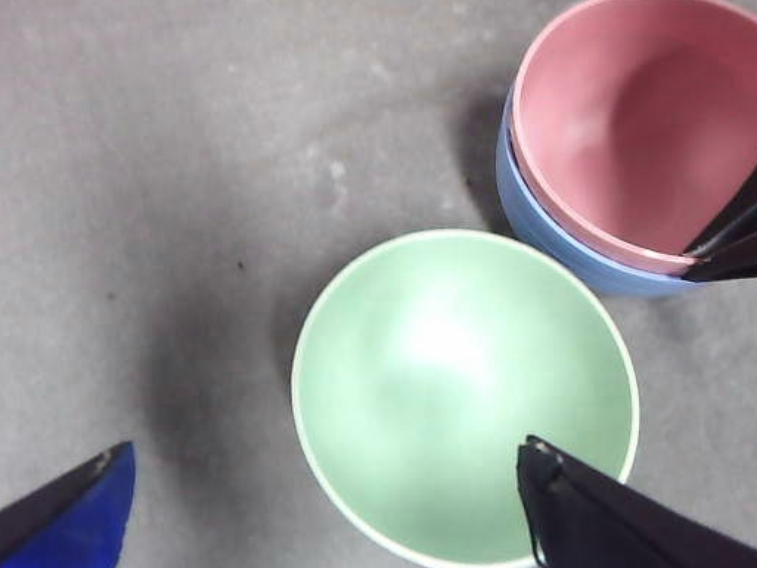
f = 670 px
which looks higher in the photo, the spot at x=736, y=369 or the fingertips the spot at x=736, y=369
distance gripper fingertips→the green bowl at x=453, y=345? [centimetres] 24.5 cm
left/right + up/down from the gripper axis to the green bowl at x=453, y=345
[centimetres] right by 6.9 cm / down by 6.7 cm
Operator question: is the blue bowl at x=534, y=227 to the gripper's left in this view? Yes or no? no
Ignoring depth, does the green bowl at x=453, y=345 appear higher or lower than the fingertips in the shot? higher
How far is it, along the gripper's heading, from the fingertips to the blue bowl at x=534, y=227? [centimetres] 20.6 cm
